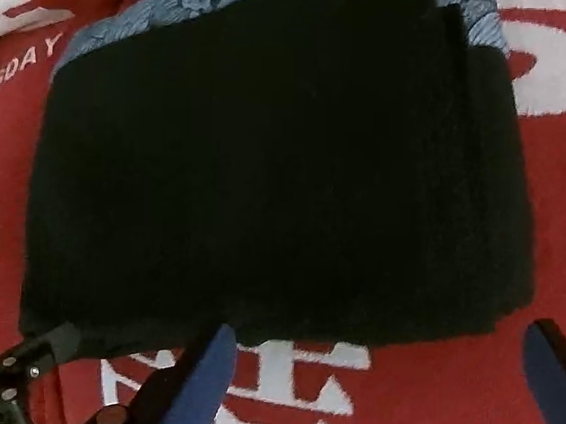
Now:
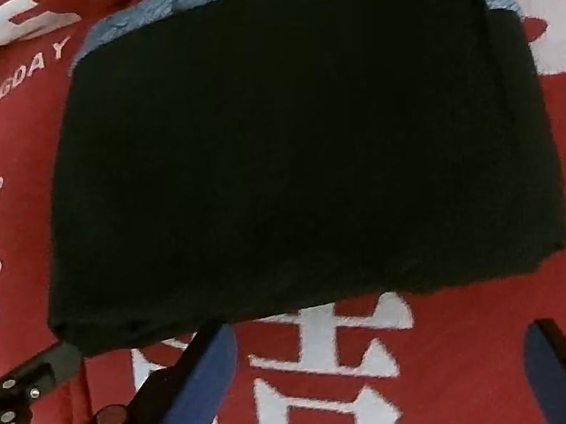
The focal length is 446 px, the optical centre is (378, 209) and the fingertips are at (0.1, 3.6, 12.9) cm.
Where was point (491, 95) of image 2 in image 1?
[460, 143]
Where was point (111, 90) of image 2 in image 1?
[89, 100]
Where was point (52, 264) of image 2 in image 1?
[26, 268]
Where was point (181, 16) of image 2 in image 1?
[157, 31]
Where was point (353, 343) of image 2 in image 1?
[310, 378]
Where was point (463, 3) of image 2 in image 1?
[441, 37]
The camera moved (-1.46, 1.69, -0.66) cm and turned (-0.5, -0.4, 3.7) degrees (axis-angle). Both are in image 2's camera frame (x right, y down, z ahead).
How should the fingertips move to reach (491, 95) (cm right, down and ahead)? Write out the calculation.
Match in image 1: (460, 143)
Lens distortion: too large to triangulate
Depth by eye ≈ 16.5 cm
Right of the camera ≈ 4.4 cm
Down from the camera ≈ -4.4 cm
Offset = (right, down, depth) - fingertips = (4.4, -4.4, 16.5) - (0.1, 3.6, 12.9) = (4.3, -8.0, 3.6) cm
Between the fingers? no
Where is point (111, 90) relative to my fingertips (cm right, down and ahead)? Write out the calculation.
Match in image 1: (89, 100)
Lens distortion: too large to triangulate
Depth by eye ≈ 21.5 cm
Right of the camera ≈ -15.3 cm
Down from the camera ≈ -6.8 cm
Offset = (right, down, depth) - fingertips = (-15.3, -6.8, 21.5) - (0.1, 3.6, 12.9) = (-15.4, -10.4, 8.6) cm
Between the fingers? no
